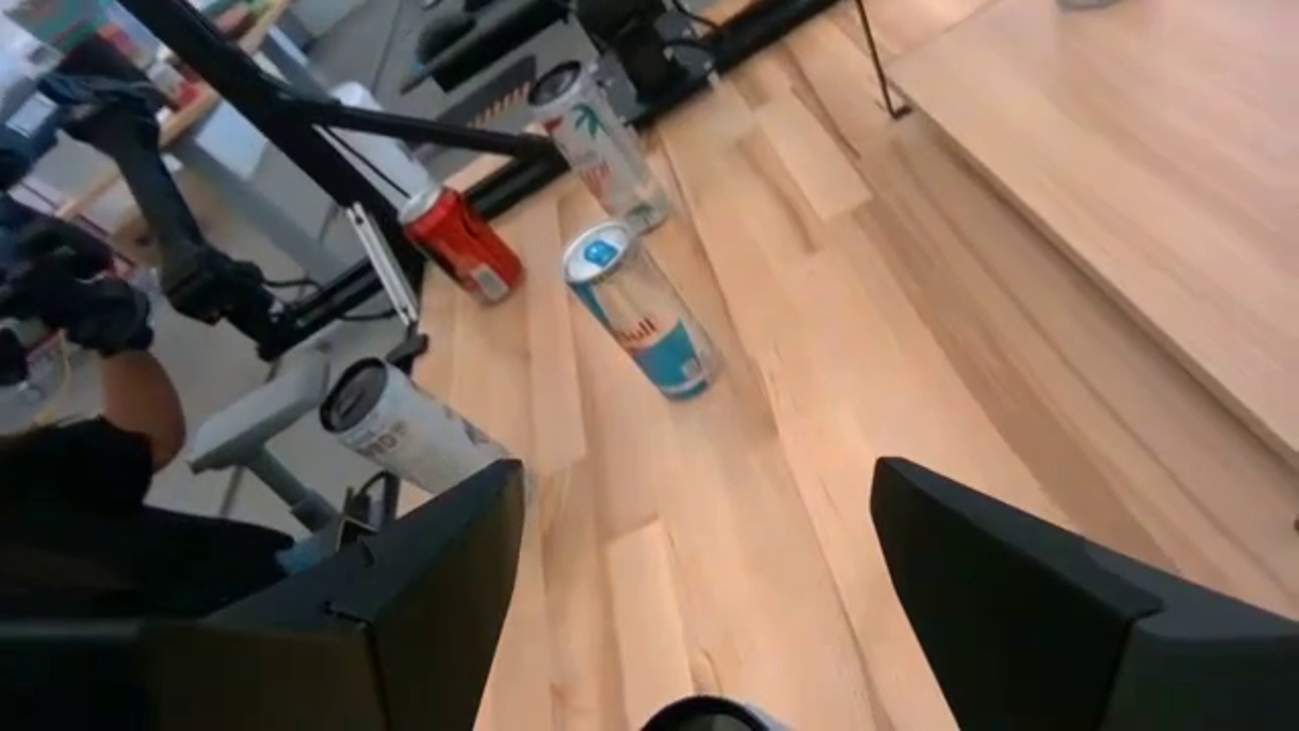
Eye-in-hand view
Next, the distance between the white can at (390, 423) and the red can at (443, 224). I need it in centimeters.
26.4 centimeters

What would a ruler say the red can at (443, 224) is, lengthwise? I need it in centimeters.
12.3 centimeters

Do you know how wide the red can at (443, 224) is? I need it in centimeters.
5.5 centimeters

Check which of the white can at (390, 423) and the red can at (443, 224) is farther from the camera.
the red can

